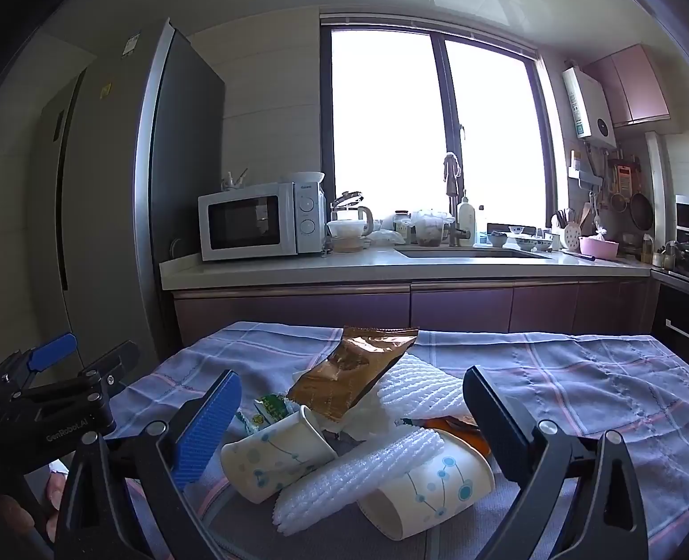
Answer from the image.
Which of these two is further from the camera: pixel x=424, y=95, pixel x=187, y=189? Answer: Pixel x=424, y=95
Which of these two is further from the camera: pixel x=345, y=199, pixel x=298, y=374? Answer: Pixel x=345, y=199
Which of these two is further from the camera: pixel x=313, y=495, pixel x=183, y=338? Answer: Pixel x=183, y=338
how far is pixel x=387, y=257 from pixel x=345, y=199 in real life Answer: 0.469 m
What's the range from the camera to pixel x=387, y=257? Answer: 0.865 m
